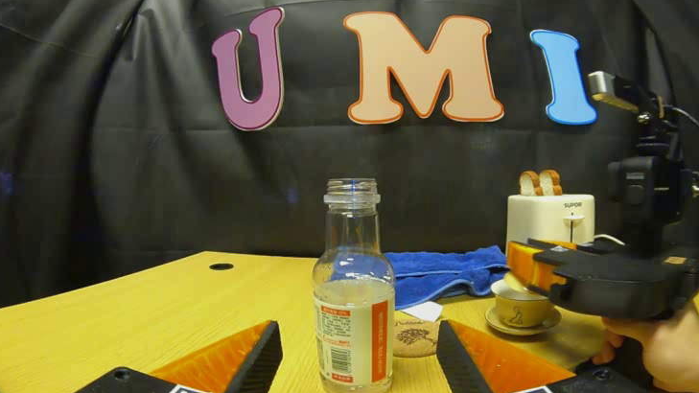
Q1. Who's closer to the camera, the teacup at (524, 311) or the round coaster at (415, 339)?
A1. teacup

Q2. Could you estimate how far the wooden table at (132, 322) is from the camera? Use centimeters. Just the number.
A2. 32.1

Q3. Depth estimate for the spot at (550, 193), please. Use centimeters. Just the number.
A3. 48.9

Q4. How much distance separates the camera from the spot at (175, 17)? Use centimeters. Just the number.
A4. 69.2

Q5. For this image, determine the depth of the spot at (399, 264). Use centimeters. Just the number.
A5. 55.2

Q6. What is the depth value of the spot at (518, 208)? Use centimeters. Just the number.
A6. 54.1

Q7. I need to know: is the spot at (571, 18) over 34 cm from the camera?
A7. Yes.

